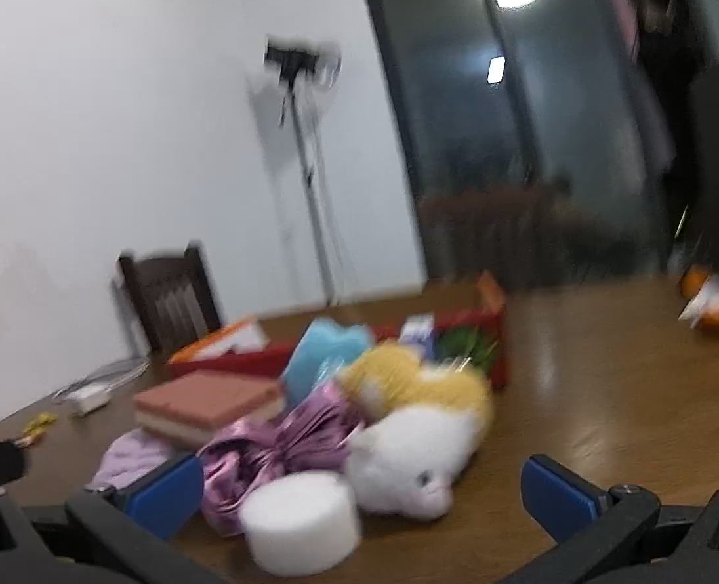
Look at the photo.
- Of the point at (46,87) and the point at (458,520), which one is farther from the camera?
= point at (46,87)
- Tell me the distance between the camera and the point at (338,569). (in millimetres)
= 214
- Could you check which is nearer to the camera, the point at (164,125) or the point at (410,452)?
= point at (410,452)
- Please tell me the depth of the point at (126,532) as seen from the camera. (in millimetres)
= 68
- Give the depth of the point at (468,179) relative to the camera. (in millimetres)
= 2215
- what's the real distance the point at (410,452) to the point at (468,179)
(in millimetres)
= 2116
